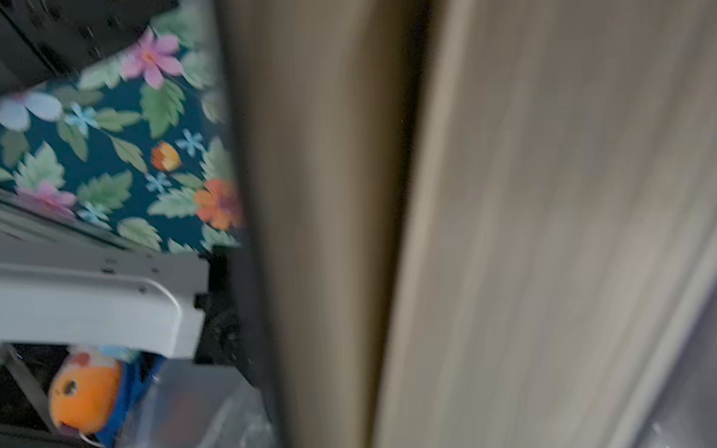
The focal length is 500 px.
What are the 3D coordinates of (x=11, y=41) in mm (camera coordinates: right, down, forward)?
(-168, -85, 264)

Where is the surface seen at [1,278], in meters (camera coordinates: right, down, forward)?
(-0.222, 0.030, 0.354)

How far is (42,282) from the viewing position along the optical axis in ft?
1.187

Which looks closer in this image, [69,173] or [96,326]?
[96,326]

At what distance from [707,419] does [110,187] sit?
70.7 cm

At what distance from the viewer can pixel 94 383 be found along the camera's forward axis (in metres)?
0.870

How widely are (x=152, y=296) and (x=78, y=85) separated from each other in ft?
1.229

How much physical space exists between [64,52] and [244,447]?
430mm

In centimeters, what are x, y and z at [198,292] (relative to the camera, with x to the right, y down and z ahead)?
(-11.5, 4.6, 40.0)

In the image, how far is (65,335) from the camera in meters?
0.382

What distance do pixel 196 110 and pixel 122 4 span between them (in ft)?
1.400

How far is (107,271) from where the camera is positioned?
38.5cm

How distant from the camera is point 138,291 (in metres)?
0.382

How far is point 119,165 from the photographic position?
2.306 ft

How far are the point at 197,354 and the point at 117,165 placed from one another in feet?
1.280

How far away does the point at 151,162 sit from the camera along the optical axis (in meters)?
0.708

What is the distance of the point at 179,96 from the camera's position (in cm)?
66.3

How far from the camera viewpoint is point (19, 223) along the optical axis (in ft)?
2.292

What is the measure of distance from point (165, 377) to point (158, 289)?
506 millimetres
